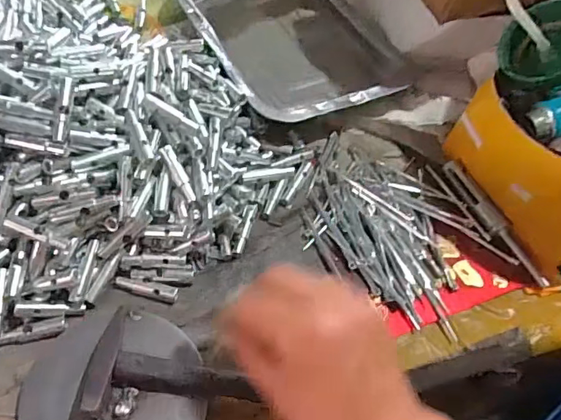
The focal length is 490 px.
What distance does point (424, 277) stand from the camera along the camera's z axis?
16.33 inches

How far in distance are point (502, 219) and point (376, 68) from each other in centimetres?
21.0

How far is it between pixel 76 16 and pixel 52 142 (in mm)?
229

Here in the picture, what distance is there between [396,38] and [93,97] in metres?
0.332

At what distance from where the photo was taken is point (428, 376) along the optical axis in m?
0.387

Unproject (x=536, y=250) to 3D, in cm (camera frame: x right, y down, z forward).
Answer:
(21.6, 3.6, 44.1)

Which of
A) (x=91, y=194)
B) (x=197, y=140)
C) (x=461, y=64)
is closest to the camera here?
(x=91, y=194)

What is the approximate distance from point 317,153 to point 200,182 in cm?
14.4

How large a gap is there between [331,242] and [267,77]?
22.0 centimetres

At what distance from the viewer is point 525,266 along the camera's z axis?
0.435 m

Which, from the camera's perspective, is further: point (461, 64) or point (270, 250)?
point (461, 64)

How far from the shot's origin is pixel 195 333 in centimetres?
36.1

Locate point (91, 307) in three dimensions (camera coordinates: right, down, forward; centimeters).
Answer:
(-14.9, 7.7, 36.4)

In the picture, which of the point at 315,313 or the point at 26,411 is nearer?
the point at 315,313

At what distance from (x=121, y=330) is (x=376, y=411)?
0.604 feet

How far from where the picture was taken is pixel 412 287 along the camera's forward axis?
1.342ft

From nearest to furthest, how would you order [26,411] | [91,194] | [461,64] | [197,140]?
[26,411], [91,194], [197,140], [461,64]

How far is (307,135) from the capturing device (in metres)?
0.497

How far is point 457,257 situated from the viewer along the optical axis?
43.0cm

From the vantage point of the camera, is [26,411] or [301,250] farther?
[301,250]

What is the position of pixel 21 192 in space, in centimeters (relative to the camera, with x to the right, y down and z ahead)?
(-19.8, -1.3, 35.2)

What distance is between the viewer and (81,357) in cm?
32.5

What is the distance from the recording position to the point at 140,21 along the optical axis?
558mm
